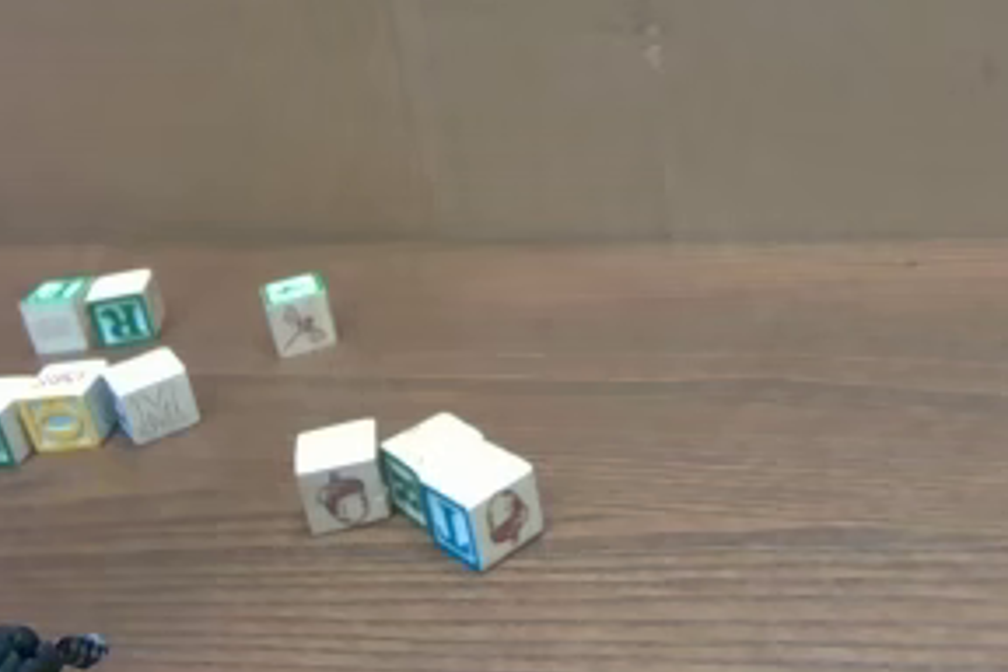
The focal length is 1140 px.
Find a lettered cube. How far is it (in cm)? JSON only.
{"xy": [295, 299], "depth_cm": 56.8}
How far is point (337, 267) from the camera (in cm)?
67.5
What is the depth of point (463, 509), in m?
0.395
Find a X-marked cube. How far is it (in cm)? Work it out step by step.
Position in the image: (71, 393)
Edges: (23, 412), (110, 400)
Apparent size = √((110 − 23)² + (412 − 400)²) = 88 px
Actual size ≈ 3.8 cm
Distance from the camera = focal length × actual size ÷ apparent size = 1140 × 3.8 ÷ 88 = 49.2 cm
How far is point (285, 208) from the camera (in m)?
0.722
